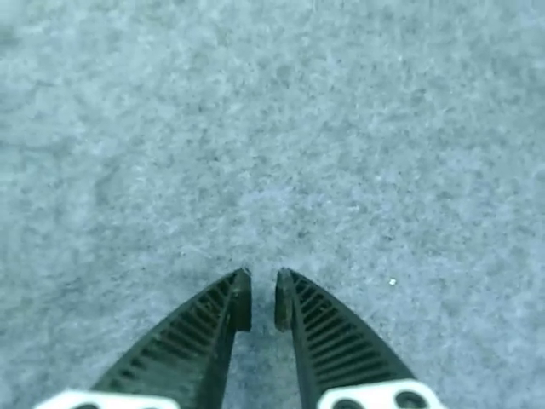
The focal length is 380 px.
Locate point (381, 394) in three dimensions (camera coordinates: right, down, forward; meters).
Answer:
(0.019, 0.036, 0.074)

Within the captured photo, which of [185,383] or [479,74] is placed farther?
[479,74]

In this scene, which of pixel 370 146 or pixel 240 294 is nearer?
pixel 240 294

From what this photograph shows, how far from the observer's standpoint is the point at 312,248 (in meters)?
0.12

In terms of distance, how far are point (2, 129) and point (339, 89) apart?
0.11 m

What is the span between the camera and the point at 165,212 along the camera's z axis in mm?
123

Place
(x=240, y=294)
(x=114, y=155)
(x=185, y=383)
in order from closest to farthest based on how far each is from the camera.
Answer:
(x=185, y=383) < (x=240, y=294) < (x=114, y=155)

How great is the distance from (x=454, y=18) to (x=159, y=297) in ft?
0.45

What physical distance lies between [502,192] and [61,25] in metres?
0.16

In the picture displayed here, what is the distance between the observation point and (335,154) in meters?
0.13

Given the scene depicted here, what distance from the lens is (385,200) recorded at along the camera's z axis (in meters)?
0.13

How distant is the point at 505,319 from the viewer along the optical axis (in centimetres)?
12.4

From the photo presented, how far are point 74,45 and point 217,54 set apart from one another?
48mm

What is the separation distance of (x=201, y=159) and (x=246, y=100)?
0.03 m

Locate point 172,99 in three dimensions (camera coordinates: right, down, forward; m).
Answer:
(-0.036, -0.035, 0.127)

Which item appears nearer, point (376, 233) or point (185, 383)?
point (185, 383)

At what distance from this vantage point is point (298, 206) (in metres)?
0.12

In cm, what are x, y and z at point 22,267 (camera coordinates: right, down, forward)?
(-8.1, 2.0, 12.0)

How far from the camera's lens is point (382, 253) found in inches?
4.91

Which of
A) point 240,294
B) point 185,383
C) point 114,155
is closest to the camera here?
point 185,383

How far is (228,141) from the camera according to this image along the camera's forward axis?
12.7 centimetres

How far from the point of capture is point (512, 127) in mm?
131

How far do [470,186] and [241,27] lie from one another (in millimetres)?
94
